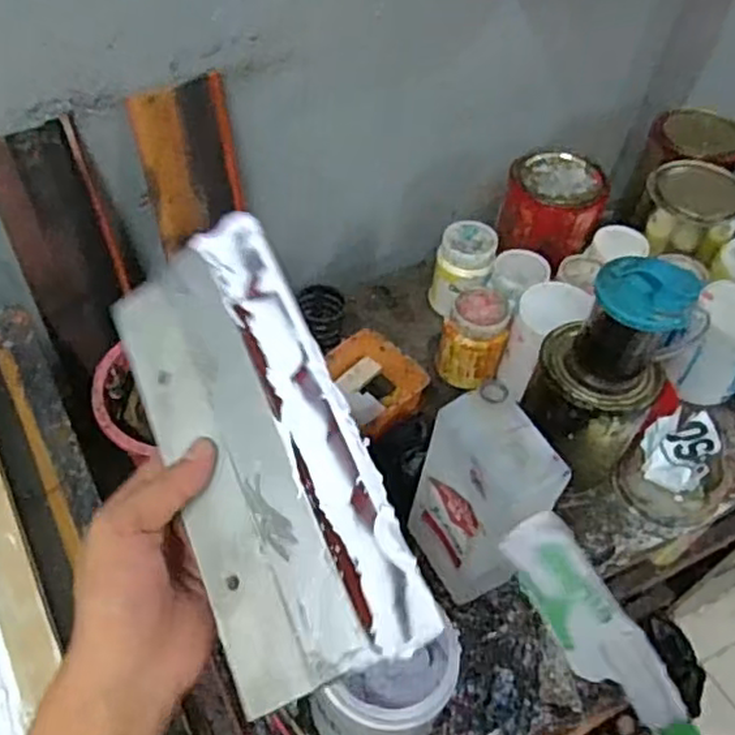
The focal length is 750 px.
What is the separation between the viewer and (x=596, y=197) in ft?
2.839

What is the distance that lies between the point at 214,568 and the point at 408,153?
0.713 m

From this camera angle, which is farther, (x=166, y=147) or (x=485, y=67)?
(x=485, y=67)

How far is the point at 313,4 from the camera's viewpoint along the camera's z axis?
740 millimetres

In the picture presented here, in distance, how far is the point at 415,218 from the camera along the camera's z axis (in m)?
1.038

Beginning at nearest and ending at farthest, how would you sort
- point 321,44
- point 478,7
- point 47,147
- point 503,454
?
point 503,454, point 47,147, point 321,44, point 478,7

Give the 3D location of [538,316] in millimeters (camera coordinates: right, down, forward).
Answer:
(173, -50, 785)

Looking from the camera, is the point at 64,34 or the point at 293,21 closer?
the point at 64,34

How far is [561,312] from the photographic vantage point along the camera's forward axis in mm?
786

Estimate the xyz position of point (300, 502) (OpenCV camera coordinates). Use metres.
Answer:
(-0.032, 0.063, 0.343)

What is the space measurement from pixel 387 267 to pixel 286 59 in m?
0.366

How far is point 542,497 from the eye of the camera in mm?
543

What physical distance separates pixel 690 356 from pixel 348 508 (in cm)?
60.0

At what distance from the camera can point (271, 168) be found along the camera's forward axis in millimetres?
835

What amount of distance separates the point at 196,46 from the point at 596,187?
1.486ft

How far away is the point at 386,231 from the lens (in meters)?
1.025

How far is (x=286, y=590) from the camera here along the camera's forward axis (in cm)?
33.4

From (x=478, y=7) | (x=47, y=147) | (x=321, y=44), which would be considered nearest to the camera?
(x=47, y=147)

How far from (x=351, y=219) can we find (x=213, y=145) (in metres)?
0.259

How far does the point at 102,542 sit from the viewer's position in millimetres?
326

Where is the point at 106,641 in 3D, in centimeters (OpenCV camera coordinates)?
(-11.4, 12.0, 31.0)

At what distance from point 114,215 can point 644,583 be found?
0.897 metres

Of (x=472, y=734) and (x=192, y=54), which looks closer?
(x=472, y=734)
